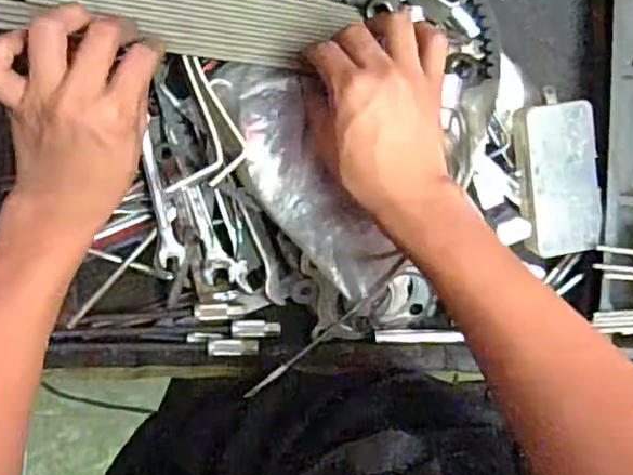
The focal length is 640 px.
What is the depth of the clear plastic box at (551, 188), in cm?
55.1
